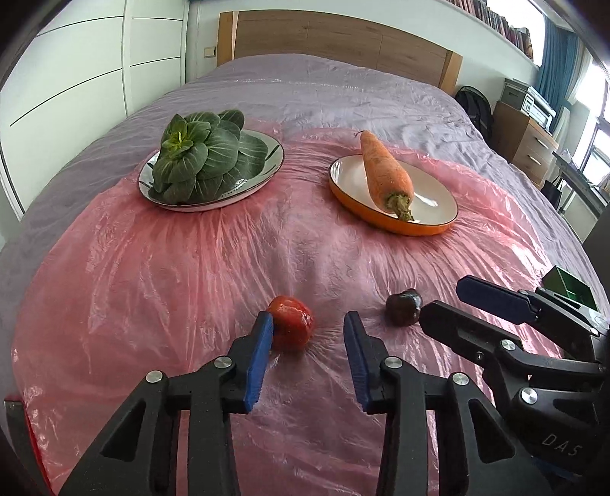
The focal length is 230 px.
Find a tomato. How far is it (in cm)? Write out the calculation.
Location: (293, 321)
Endpoints: (287, 296), (295, 351)
Size in pixels = √((295 - 287)² + (351 - 296)²) = 56 px
Real size ≈ 3.4 cm
Distance from the camera = focal length × real size / size in pixels = 230 × 3.4 / 56 = 14.0 cm
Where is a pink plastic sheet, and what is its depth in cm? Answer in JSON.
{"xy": [140, 288], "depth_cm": 14.0}
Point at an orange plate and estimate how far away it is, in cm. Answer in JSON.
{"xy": [435, 205], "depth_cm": 25.9}
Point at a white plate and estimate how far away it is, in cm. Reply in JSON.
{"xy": [244, 188], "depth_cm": 22.0}
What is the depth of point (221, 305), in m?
0.148
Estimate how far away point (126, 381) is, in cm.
9.9
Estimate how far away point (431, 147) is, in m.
0.448
